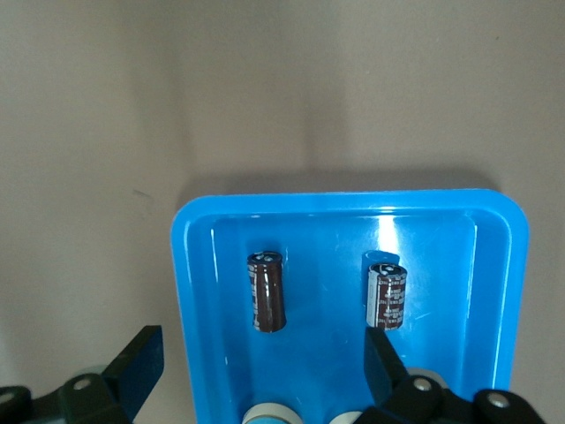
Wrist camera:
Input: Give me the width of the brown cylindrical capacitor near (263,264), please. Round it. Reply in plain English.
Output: Probably around 1 in.
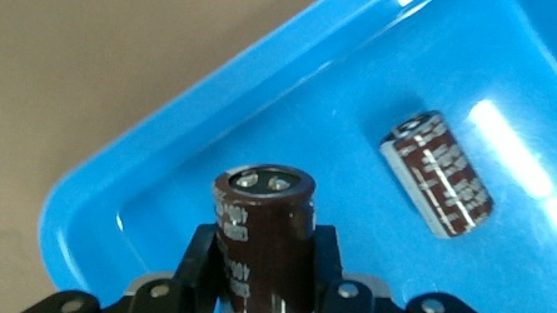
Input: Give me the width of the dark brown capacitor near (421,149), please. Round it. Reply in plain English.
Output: Probably around 1 in.
